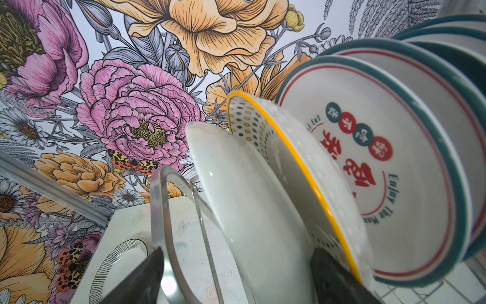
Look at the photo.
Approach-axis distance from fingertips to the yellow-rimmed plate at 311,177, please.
8 millimeters
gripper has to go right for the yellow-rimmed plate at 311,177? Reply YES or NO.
YES
